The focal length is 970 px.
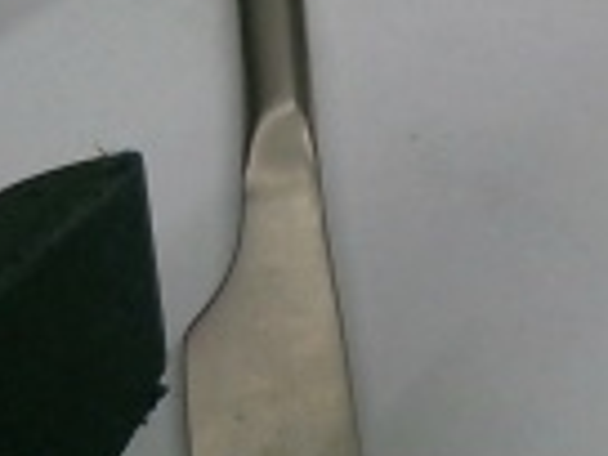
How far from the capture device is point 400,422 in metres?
0.131

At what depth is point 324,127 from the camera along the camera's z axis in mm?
160

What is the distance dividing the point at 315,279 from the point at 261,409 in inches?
0.78

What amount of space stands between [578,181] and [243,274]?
5.3 centimetres

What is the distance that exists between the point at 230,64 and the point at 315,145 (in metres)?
0.023

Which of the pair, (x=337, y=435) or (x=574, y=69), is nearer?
(x=337, y=435)

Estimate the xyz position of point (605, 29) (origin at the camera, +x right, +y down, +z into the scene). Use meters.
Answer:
(0.054, -0.036, 0.167)

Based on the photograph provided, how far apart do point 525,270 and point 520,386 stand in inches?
0.72

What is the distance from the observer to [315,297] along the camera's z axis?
0.141m

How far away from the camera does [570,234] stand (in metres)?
0.145

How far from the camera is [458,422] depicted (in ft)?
0.426

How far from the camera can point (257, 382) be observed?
135mm

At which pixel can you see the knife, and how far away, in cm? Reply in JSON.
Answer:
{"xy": [279, 328], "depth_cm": 13.9}

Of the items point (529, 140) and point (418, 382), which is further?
point (529, 140)

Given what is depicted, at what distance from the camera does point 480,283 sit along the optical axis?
5.56 inches

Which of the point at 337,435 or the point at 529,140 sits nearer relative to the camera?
the point at 337,435

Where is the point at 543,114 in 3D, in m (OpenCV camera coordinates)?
(0.040, -0.019, 0.158)

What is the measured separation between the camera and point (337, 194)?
0.499 ft
